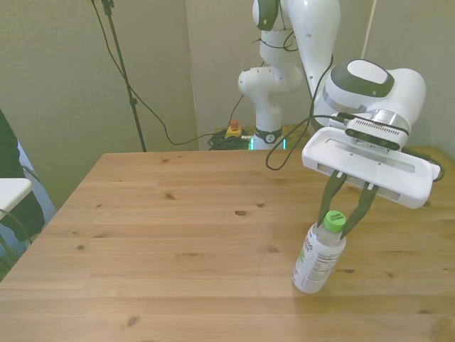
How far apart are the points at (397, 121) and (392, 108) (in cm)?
2.8
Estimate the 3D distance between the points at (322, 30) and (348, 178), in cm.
35.1
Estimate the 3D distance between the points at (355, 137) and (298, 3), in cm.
35.1
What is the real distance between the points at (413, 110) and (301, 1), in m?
0.339
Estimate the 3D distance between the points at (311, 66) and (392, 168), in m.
0.335
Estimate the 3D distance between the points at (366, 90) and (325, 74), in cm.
19.2
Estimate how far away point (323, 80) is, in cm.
64.6
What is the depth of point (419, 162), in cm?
42.7
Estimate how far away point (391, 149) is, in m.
0.452
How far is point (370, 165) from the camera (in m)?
0.445
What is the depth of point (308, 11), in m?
0.601
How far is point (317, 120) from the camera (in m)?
0.595
